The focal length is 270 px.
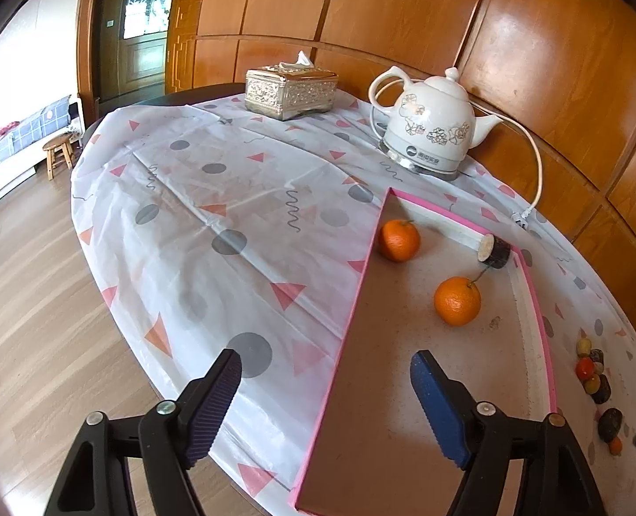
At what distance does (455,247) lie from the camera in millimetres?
278

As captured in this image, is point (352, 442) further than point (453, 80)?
No

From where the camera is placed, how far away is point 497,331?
20.6 cm

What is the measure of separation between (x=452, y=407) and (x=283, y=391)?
10.8 cm

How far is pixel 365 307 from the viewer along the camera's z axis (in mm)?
198

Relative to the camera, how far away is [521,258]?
254 millimetres

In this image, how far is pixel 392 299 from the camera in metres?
0.21

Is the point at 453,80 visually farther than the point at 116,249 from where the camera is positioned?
Yes

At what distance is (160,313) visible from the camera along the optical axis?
0.577 feet

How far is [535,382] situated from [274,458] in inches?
8.71

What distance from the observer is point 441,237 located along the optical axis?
0.28 meters

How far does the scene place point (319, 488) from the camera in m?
0.11

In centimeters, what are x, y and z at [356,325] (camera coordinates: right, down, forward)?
(2.7, 4.7, 18.5)

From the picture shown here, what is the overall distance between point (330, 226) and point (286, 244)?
0.178ft

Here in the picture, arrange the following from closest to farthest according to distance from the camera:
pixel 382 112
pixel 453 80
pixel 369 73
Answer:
pixel 453 80
pixel 382 112
pixel 369 73

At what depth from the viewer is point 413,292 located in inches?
8.60

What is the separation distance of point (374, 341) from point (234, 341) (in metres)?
0.10

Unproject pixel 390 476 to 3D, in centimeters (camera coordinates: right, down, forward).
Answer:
(4.2, 12.6, 11.5)

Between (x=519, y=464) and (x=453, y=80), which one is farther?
(x=453, y=80)

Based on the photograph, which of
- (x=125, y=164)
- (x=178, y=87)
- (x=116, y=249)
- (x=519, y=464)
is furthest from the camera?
(x=178, y=87)

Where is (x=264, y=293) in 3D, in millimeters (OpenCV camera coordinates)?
(-39, 25, 192)

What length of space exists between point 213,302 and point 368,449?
141mm

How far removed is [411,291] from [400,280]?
13 millimetres
